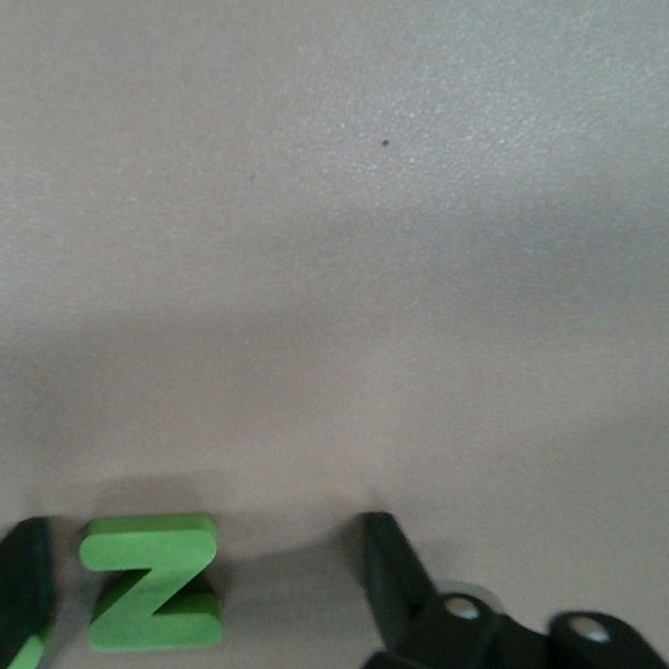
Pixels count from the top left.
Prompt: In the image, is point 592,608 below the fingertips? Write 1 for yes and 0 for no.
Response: 1

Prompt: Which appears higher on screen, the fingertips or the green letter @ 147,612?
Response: the fingertips

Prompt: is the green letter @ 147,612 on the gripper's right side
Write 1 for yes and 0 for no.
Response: 0

